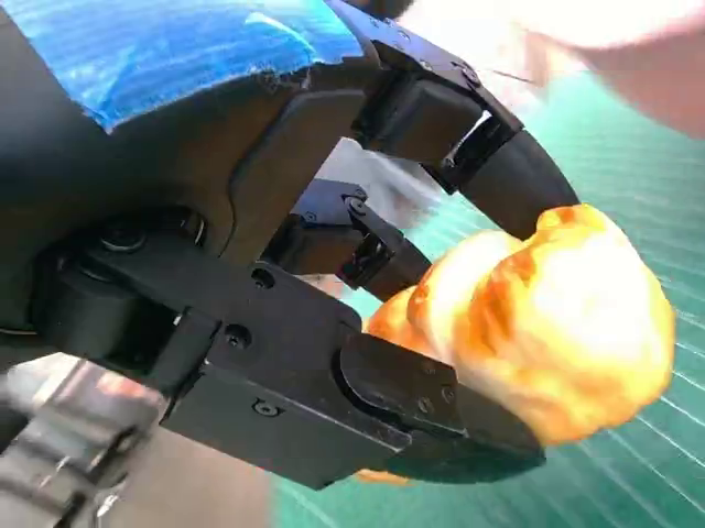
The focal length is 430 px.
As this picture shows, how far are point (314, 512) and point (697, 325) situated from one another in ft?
0.595

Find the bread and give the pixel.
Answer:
[551,319]

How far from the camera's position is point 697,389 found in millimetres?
124

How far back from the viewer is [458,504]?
0.157 meters

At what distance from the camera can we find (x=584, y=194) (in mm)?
223

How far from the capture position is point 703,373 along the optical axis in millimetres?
126

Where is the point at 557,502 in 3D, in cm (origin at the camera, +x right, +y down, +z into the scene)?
(6.4, 7.3, 13.2)

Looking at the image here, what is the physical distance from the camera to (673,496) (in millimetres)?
113

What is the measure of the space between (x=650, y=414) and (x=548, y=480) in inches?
1.48

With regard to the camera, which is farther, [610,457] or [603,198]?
[603,198]

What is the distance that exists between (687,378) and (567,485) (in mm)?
48

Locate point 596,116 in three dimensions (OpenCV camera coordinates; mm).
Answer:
(152, -93, 265)

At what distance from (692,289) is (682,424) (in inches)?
1.94

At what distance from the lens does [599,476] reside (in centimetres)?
12.8

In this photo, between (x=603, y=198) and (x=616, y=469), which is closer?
(x=616, y=469)

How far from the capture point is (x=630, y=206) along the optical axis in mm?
193

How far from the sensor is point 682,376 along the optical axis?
12.9 cm
